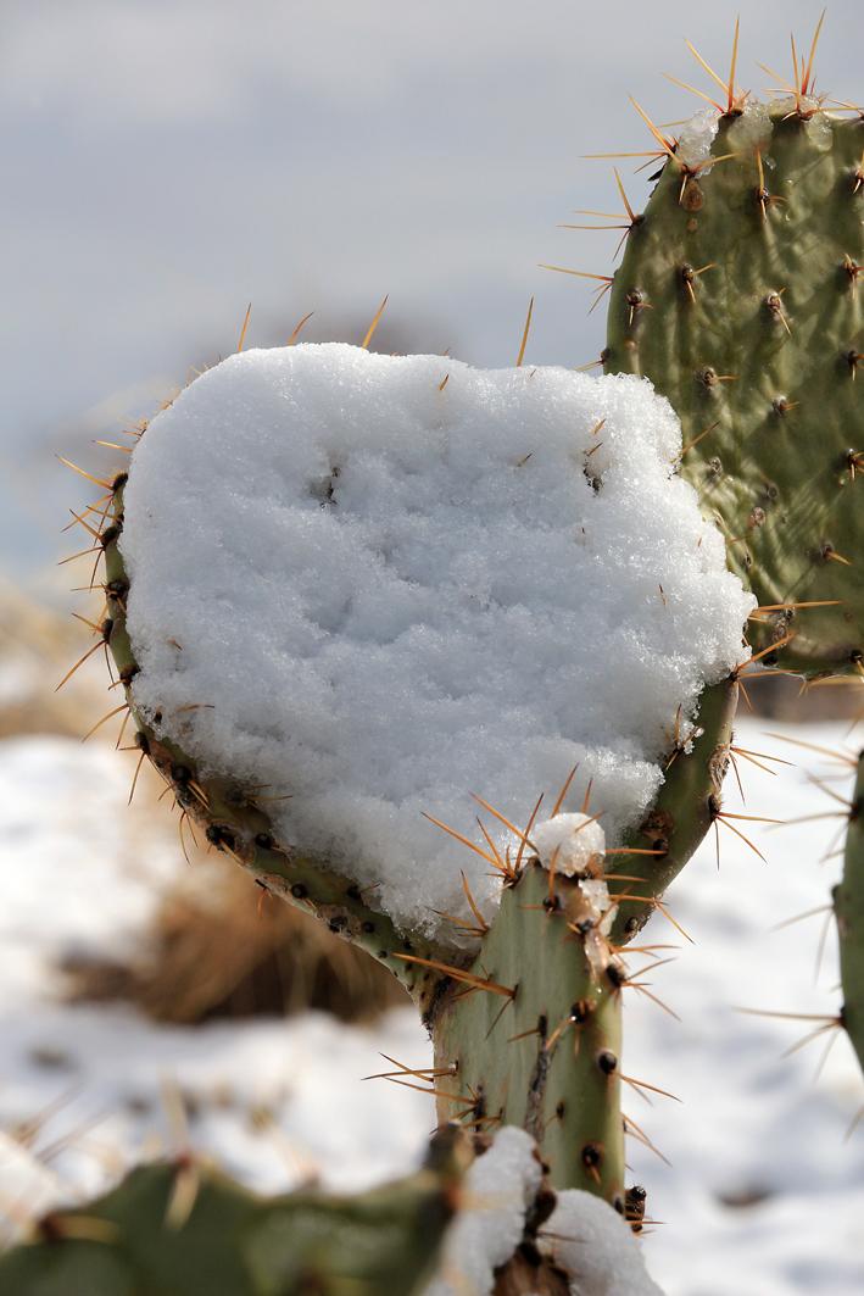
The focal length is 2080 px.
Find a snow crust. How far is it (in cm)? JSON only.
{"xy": [423, 599], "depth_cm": 53.4}
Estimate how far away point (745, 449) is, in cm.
62.1
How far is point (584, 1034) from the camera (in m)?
0.43
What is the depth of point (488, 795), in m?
0.51
